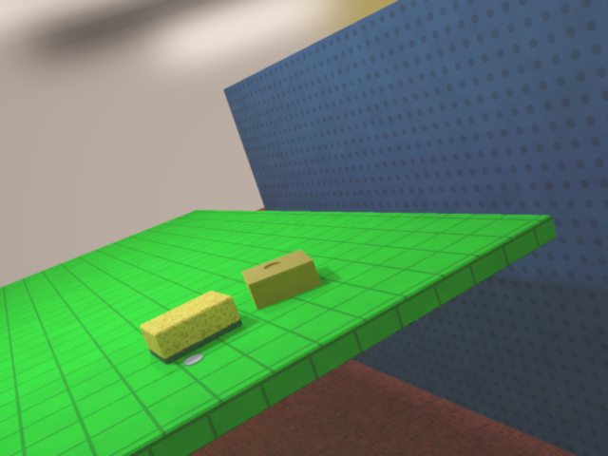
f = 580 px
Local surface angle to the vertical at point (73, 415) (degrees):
90
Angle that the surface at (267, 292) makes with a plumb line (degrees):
0
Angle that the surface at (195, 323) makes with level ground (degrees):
90
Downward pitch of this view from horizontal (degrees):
12
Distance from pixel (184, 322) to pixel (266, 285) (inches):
5
